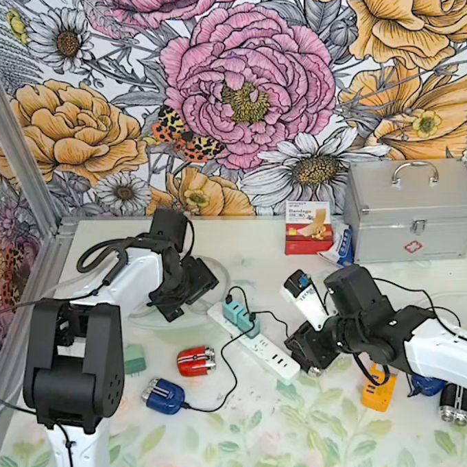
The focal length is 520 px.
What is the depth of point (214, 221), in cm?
125.7
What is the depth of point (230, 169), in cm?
117.3
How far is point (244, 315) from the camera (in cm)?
97.7
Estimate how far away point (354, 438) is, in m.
0.905
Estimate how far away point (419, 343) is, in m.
0.625
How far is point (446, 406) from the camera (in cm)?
91.4
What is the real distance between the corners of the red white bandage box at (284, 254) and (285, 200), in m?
0.138
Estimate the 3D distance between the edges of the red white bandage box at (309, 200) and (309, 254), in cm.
14.0
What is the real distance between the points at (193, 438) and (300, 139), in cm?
63.3
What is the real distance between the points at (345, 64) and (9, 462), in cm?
92.3
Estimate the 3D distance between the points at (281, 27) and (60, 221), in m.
0.707
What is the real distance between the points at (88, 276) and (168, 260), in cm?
44.1
